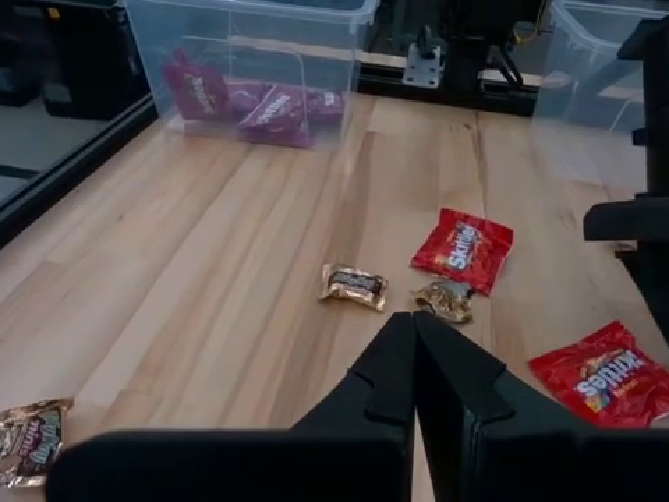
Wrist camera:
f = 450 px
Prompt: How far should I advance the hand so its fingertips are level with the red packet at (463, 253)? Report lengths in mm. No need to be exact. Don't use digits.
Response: two hundred sixty millimetres

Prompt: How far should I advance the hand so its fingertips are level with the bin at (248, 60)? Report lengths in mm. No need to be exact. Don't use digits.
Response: three hundred ninety-four millimetres

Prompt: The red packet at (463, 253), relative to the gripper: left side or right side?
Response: right

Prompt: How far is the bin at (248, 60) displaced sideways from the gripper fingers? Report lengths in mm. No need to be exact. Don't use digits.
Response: left one hundred twenty-nine millimetres

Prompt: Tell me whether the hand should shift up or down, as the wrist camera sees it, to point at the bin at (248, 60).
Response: up

